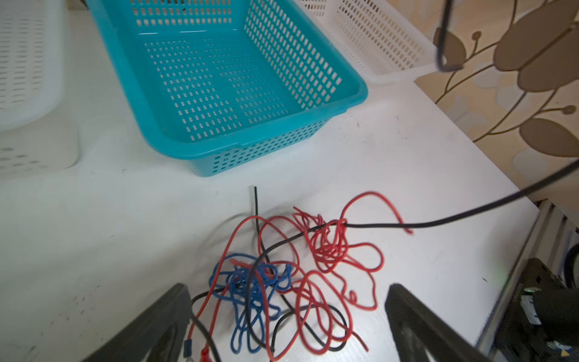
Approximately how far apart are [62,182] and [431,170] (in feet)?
1.784

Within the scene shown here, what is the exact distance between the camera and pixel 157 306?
0.077 metres

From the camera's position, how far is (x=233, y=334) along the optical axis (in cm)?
19.3

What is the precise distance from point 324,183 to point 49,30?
0.313 meters

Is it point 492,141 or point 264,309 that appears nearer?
point 264,309

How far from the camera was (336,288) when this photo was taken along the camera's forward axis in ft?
0.788

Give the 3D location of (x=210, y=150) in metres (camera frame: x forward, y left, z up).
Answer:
(0.162, 0.063, 0.023)

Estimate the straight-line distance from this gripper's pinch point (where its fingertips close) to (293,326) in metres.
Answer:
0.148

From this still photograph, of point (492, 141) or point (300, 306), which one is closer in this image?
point (300, 306)

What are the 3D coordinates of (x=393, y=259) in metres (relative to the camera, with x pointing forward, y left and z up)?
(0.280, -0.146, -0.102)

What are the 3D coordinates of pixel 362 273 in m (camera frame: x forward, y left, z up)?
(0.258, -0.093, -0.111)

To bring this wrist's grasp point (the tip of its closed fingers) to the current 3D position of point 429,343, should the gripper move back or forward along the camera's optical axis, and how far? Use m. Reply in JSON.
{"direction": "back", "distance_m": 0.028}

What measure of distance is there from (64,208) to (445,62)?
786 mm

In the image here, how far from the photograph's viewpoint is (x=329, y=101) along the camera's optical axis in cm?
30.5

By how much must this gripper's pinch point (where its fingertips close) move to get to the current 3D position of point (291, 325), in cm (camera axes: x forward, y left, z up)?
(11.6, -0.3, -9.2)

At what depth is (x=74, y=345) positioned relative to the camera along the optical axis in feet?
0.536

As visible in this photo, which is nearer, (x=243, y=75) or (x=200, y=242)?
(x=200, y=242)

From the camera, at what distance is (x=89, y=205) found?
0.690ft

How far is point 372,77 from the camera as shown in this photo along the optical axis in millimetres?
285

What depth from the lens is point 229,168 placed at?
262mm

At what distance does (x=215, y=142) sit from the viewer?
6.53 inches

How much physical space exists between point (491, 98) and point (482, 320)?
18.61 inches

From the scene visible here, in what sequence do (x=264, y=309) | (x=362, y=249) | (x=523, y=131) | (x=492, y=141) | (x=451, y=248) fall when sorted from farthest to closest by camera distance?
(x=492, y=141) > (x=523, y=131) > (x=451, y=248) > (x=362, y=249) > (x=264, y=309)

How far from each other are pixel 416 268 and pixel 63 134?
0.436m

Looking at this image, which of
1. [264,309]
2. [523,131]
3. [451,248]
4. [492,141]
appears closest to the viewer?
[264,309]

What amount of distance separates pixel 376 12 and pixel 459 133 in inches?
12.98

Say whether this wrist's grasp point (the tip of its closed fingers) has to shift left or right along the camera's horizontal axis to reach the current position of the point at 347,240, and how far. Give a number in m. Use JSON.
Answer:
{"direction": "right", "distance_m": 0.079}
